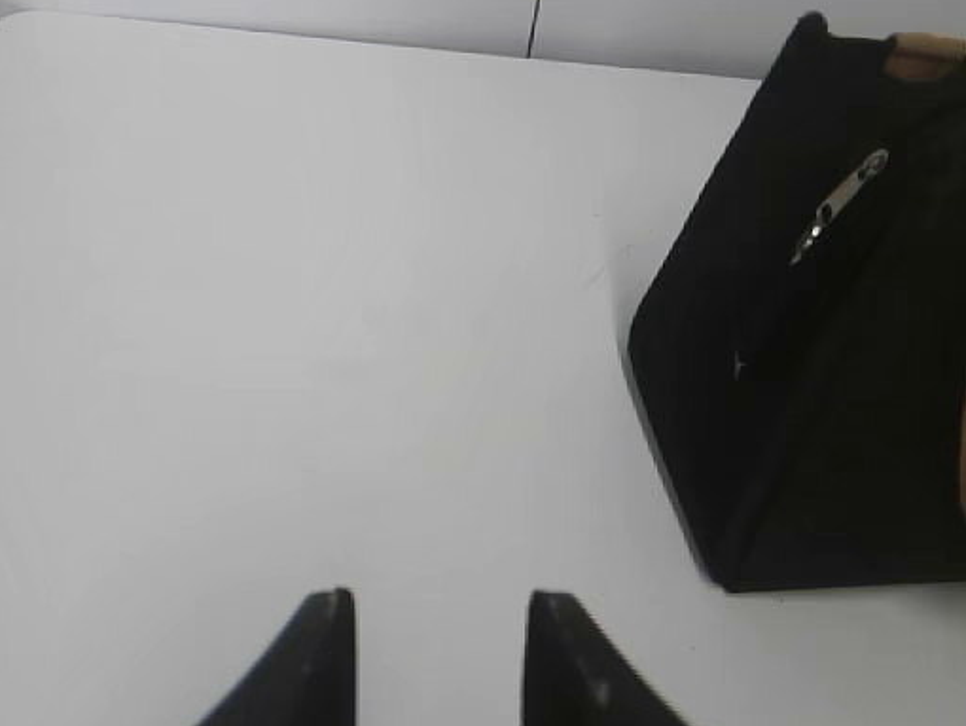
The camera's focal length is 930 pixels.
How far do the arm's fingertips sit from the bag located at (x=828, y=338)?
9.7 in
